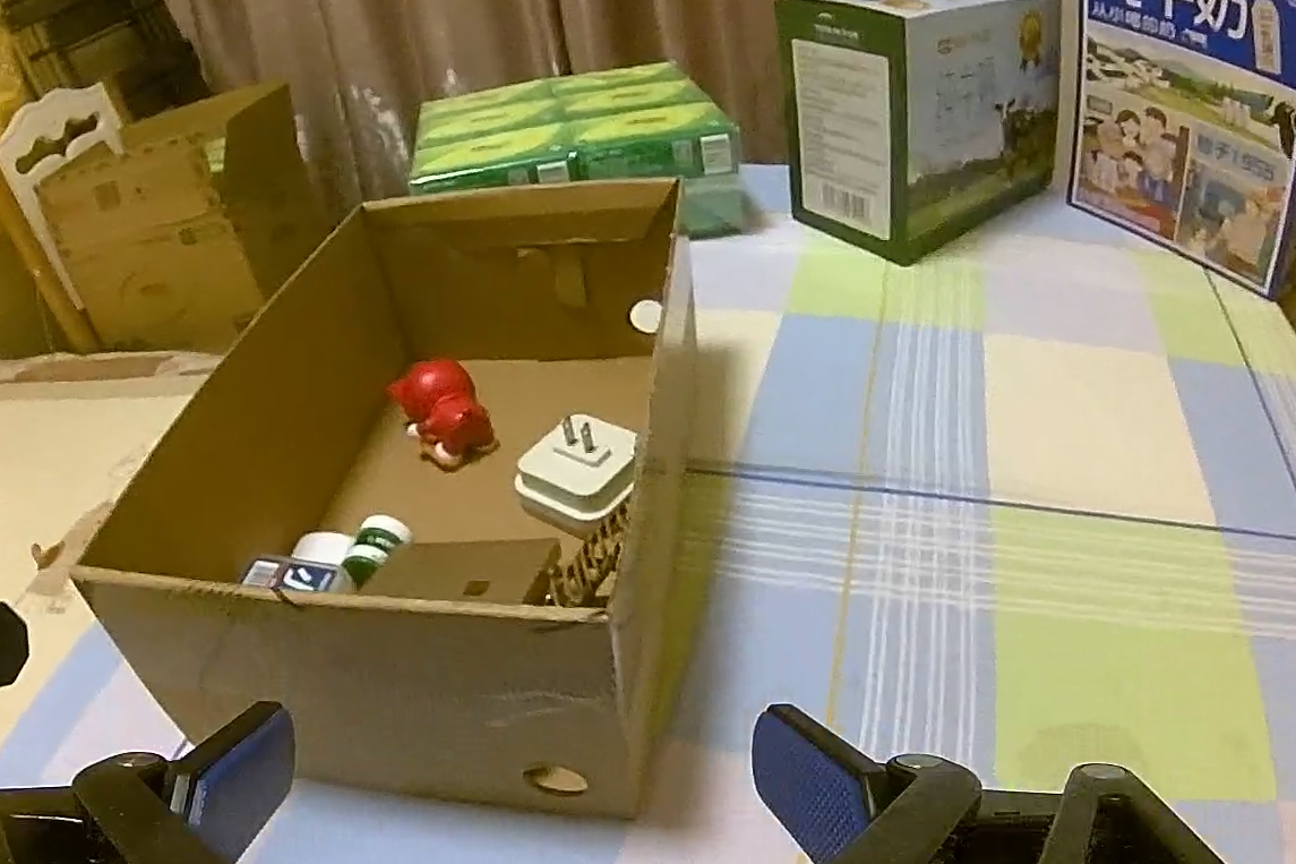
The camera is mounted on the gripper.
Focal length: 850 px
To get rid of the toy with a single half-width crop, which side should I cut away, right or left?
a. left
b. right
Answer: a. left
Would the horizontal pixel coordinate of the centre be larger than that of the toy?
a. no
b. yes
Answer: b. yes
